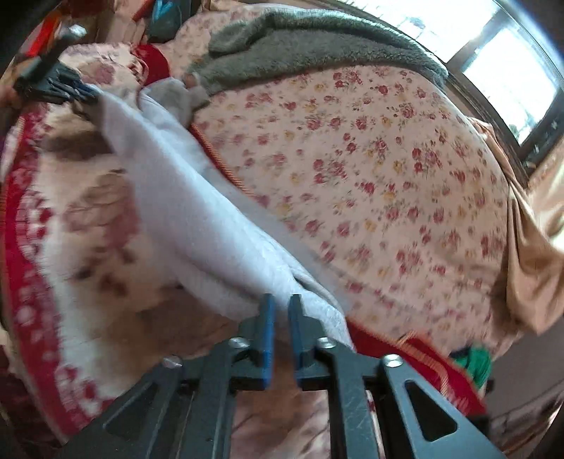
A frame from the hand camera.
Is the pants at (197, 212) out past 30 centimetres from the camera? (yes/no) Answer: no
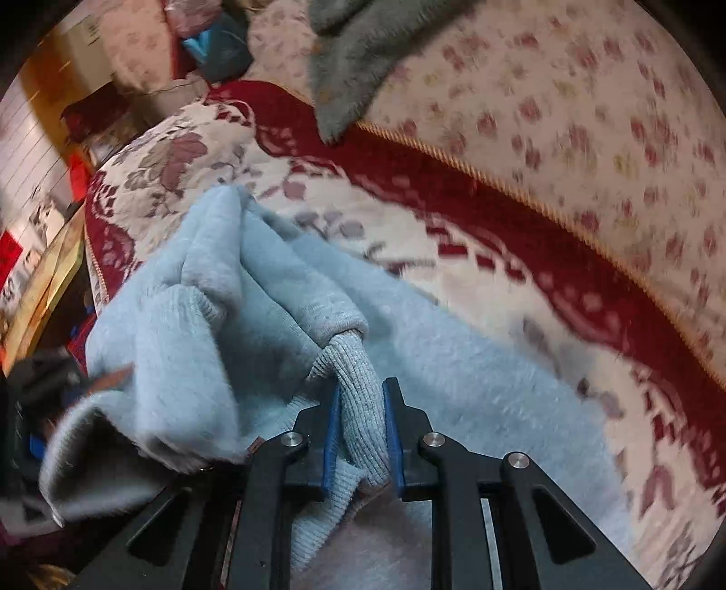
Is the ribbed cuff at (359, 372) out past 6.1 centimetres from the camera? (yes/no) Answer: yes
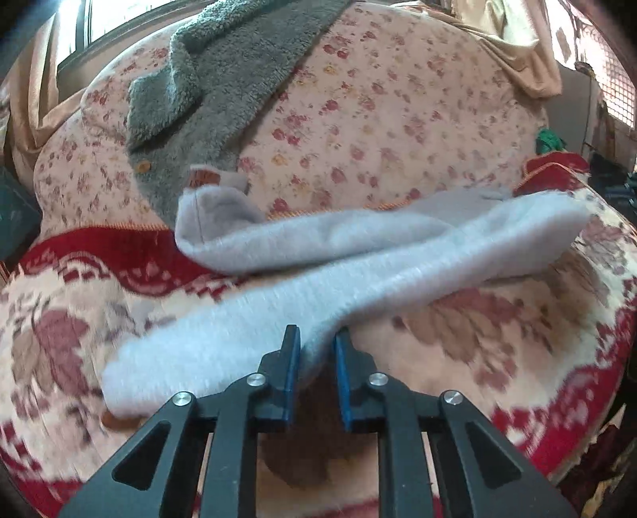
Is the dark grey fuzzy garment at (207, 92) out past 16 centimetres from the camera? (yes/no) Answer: yes
